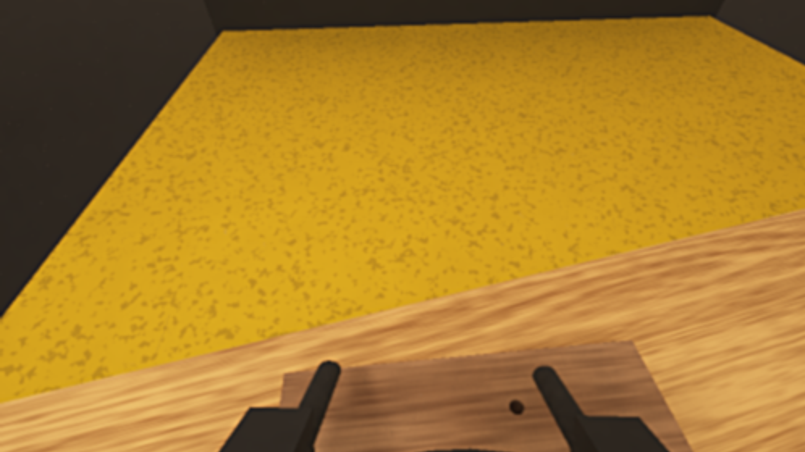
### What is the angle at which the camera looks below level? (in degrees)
44 degrees

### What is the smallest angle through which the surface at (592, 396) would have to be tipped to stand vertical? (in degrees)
90 degrees

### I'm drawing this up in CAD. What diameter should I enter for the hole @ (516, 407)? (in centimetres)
0.7 cm

